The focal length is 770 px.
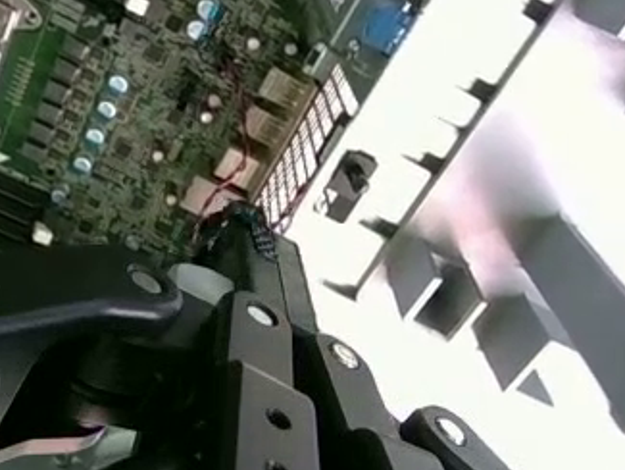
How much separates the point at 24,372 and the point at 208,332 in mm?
32

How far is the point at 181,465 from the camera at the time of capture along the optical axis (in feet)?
0.285

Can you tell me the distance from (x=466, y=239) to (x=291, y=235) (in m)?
0.212

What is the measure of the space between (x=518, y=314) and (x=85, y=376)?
1.113 feet

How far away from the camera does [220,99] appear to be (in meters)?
0.339

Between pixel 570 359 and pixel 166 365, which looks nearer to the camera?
pixel 166 365

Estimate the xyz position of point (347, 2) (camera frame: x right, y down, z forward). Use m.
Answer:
(0.009, -0.067, 0.231)

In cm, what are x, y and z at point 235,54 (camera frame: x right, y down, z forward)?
(-3.3, -7.6, 32.9)

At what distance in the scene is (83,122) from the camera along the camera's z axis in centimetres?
33.9

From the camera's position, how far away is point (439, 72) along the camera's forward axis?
0.630 feet

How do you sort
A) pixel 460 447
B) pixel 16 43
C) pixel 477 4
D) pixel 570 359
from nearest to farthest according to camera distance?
pixel 460 447 < pixel 477 4 < pixel 16 43 < pixel 570 359

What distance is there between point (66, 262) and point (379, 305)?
0.319 metres

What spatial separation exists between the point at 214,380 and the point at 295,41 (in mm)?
252

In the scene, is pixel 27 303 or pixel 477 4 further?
pixel 477 4

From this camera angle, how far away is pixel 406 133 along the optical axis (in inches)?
7.81

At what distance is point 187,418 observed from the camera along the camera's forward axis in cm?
10.5

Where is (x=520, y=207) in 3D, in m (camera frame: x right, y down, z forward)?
(0.100, -0.013, 0.396)

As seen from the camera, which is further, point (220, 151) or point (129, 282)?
point (220, 151)

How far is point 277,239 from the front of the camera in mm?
166

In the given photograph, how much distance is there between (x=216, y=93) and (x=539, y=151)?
0.157 m

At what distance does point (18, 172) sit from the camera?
346 millimetres

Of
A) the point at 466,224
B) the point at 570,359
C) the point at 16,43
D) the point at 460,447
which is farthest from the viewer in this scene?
the point at 570,359

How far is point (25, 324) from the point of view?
9.1cm
